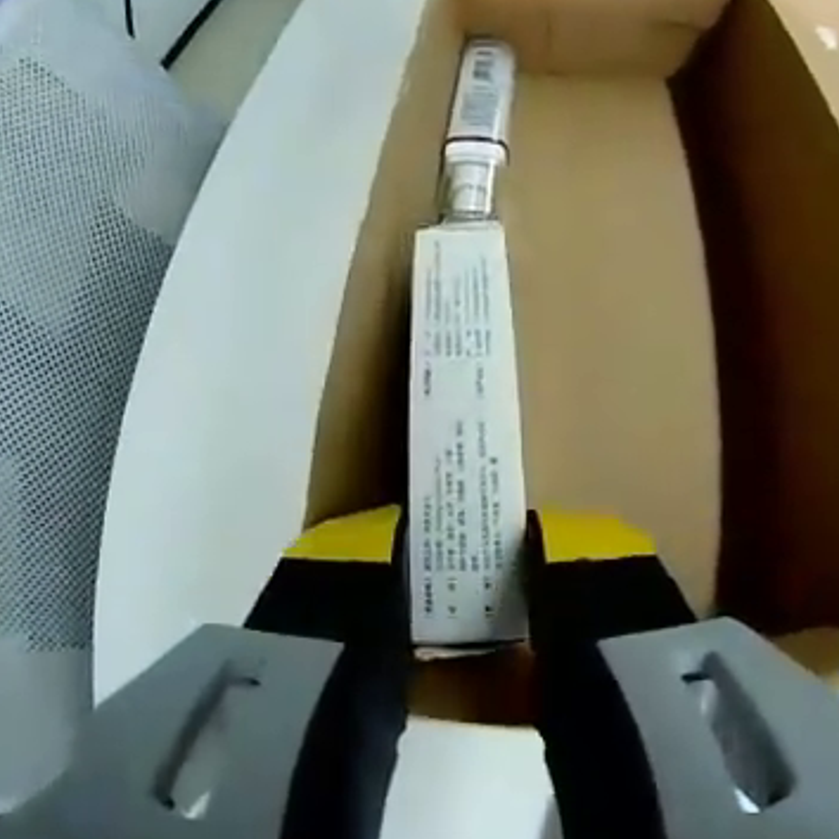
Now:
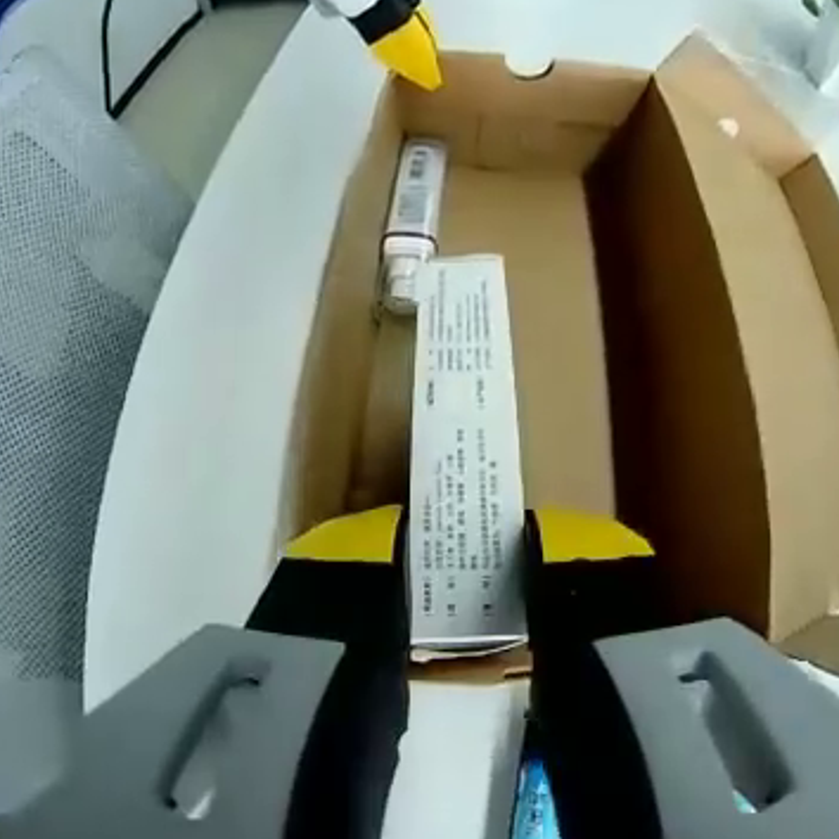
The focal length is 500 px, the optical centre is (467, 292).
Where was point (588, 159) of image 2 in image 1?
[675, 65]
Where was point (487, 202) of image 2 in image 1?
[562, 109]
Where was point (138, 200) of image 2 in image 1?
[164, 124]
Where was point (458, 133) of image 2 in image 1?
[526, 35]
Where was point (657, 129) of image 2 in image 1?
[756, 26]
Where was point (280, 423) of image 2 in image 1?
[319, 365]
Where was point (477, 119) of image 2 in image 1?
[548, 17]
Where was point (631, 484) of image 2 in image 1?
[741, 452]
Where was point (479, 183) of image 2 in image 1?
[552, 89]
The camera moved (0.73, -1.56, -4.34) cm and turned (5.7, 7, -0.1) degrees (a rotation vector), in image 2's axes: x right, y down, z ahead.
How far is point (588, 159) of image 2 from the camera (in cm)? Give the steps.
Same point in image 1: (675, 65)
Lens distortion: too large to triangulate
Depth ≈ 31.6 cm
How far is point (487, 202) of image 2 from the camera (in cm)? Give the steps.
Same point in image 1: (562, 109)
Lens distortion: too large to triangulate
Depth ≈ 31.1 cm
